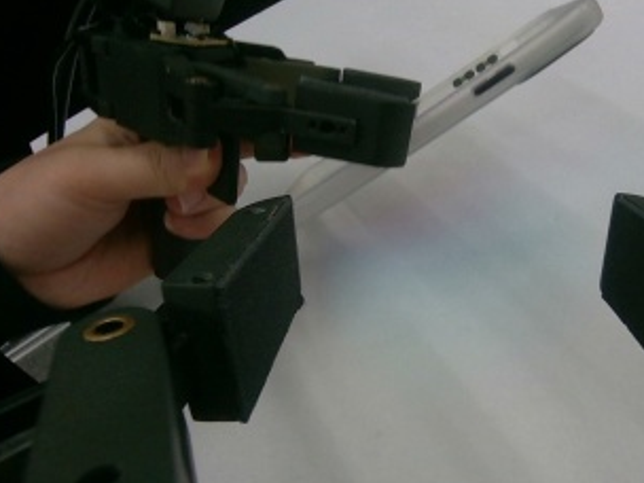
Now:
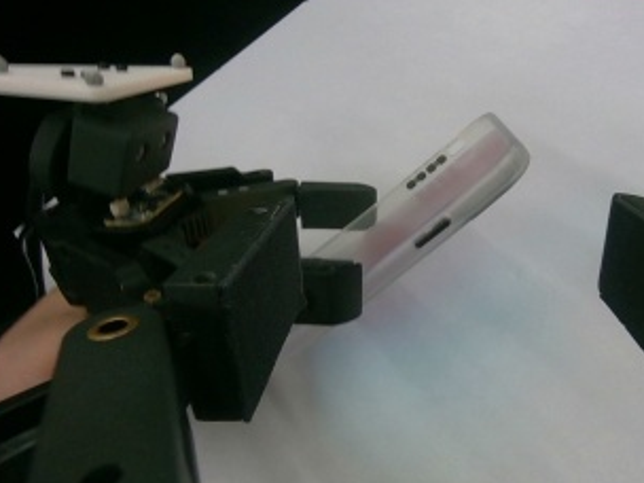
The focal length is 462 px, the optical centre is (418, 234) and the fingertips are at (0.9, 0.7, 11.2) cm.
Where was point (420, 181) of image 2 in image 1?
[467, 79]
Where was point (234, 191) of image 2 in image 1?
[277, 62]
